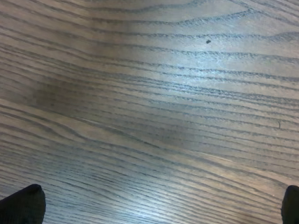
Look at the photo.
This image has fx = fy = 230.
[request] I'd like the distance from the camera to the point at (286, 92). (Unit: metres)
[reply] 0.183 m
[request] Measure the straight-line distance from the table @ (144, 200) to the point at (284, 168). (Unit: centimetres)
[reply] 12.9 cm
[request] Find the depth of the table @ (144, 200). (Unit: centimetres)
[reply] 19.7 cm
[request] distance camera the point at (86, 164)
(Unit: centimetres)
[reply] 18.8 cm
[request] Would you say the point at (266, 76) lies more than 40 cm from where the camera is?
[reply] no
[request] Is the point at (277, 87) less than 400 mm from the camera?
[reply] yes
